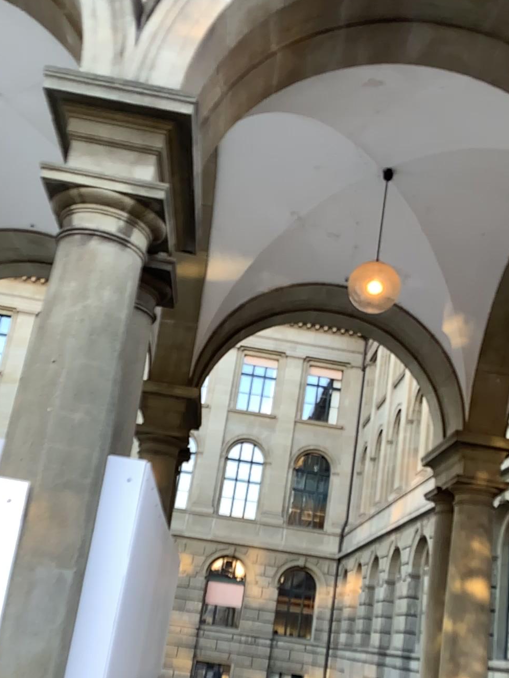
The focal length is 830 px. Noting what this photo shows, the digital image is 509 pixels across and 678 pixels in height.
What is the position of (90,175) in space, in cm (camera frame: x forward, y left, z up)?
(343, 66, 66)

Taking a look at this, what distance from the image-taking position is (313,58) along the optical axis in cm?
476

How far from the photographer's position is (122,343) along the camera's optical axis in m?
3.44

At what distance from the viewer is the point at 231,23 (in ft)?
12.9

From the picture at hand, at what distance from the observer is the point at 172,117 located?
3541mm

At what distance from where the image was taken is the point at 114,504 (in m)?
3.42

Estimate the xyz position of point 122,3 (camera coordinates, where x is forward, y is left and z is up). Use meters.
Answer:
(3.71, 0.57, 1.45)

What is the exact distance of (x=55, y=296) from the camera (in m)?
3.28

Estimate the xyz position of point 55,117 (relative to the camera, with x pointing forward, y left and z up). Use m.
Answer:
(3.58, 0.84, 0.93)

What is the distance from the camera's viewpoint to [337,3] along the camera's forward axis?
14.5 ft

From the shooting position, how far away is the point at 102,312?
10.9 ft

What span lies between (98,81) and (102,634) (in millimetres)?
2228

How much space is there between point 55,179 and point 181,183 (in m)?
0.54

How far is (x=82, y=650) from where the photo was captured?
10.2ft
